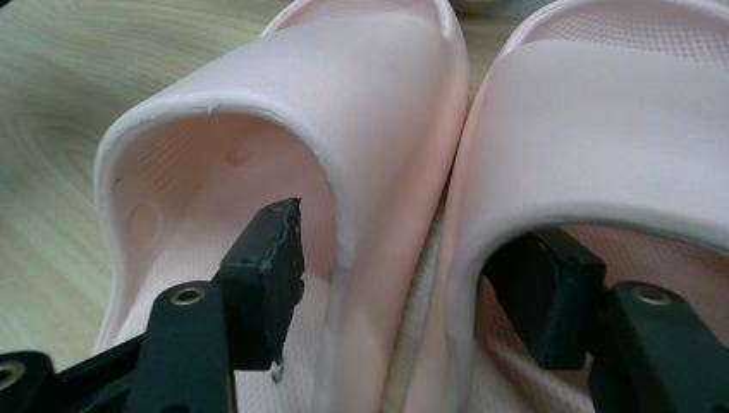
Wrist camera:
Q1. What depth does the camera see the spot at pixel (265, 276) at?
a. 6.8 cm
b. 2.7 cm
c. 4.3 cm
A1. a

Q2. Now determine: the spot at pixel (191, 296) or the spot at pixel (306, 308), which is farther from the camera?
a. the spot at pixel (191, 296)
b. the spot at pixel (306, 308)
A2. b

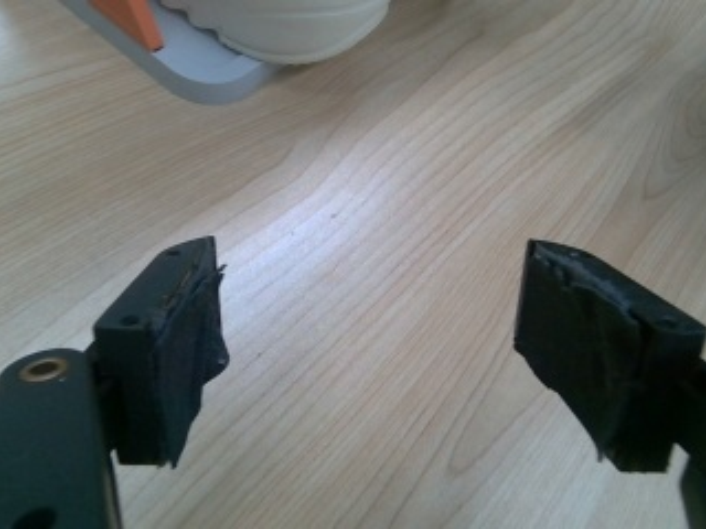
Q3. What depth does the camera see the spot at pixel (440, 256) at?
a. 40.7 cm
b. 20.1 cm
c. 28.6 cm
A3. b

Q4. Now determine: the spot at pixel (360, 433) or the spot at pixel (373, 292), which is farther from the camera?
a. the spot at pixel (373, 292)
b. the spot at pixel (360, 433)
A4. a

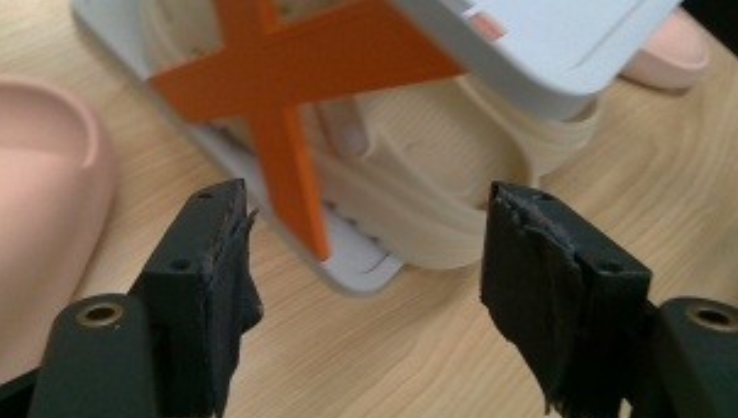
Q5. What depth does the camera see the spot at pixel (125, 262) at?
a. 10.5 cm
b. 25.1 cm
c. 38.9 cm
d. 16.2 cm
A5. b

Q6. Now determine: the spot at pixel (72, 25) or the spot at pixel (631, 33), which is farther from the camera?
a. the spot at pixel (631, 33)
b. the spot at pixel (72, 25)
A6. b

